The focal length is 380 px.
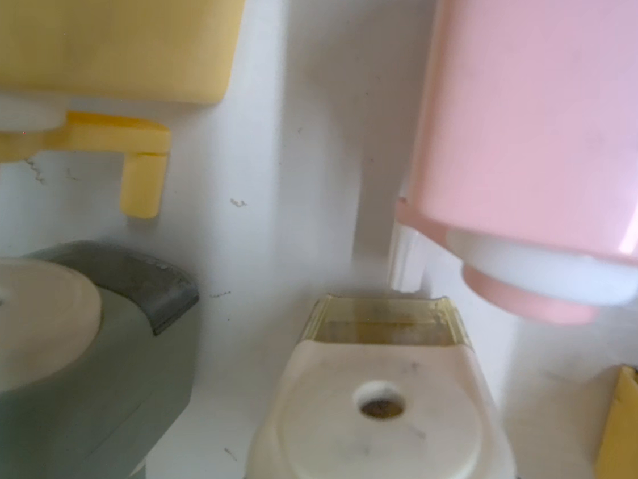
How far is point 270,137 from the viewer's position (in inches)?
5.22

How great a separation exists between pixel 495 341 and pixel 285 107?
0.346 feet

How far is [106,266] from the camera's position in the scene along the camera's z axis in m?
0.142

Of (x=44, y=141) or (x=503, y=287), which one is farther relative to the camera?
(x=44, y=141)

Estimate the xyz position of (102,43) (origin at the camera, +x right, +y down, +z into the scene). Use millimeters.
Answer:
(-41, -35, 83)

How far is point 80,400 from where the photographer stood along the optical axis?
0.106 metres

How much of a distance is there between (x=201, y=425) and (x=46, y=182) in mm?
109

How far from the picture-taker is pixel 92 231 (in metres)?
0.162

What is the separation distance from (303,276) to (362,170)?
0.141ft

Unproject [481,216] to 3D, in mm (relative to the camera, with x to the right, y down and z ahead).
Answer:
(23, -3, 50)

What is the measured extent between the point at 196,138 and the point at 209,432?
11.8 cm

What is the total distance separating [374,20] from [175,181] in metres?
0.085

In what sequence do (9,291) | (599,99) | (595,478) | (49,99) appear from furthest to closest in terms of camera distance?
(595,478), (9,291), (49,99), (599,99)

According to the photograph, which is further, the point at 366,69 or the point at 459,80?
the point at 366,69

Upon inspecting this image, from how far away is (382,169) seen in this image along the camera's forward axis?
12.5 centimetres

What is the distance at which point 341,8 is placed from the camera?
0.116 m

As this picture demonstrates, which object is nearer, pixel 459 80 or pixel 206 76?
pixel 459 80

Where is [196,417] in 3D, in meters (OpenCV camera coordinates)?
(-0.052, 0.074, 0.175)

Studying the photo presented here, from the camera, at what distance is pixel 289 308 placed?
148 mm

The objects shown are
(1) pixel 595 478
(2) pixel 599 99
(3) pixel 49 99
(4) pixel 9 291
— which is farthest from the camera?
(1) pixel 595 478

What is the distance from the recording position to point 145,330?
126 mm

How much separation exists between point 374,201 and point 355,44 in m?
0.046

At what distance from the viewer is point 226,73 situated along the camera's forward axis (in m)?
0.126
